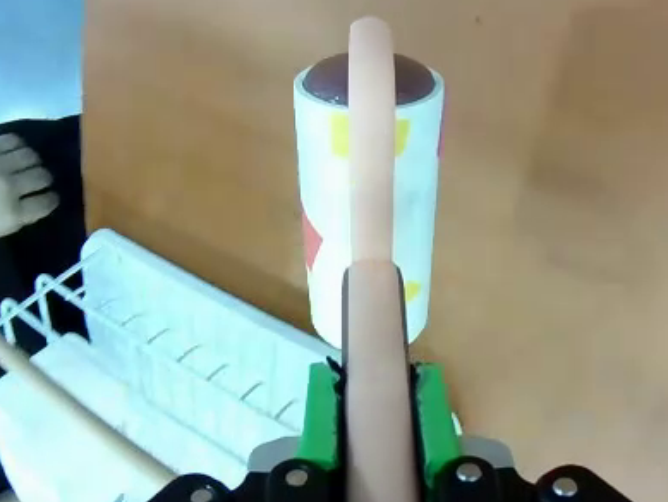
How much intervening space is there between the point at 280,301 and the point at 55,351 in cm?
17.8

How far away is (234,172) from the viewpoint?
0.373 metres

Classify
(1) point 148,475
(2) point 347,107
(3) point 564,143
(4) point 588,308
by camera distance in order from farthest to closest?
1. (1) point 148,475
2. (4) point 588,308
3. (3) point 564,143
4. (2) point 347,107

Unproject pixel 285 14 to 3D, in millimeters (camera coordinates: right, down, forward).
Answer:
(-27, -122, 307)

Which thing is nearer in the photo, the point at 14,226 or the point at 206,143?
the point at 206,143

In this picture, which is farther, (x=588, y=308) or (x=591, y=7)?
(x=588, y=308)

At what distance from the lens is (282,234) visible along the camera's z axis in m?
0.375

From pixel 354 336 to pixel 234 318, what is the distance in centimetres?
27.9

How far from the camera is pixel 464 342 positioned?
341mm

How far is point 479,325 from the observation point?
33.0 cm

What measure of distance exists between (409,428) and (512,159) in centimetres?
19.0

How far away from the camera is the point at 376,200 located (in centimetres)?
15.5

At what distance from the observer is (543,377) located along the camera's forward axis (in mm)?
323

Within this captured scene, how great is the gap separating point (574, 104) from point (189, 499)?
225 millimetres

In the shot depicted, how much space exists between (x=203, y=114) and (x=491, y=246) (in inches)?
7.43

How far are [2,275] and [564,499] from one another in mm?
588

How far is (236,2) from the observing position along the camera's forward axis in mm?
319

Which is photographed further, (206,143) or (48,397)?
(206,143)

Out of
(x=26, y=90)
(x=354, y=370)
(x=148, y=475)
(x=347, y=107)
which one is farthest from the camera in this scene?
(x=26, y=90)

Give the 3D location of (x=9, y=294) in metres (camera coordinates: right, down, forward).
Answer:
(-0.322, 0.045, 0.558)

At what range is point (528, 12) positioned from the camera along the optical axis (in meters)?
0.244

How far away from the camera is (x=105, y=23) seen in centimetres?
37.7

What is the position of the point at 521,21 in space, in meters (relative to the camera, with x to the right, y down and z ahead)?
(0.079, -0.099, 0.247)
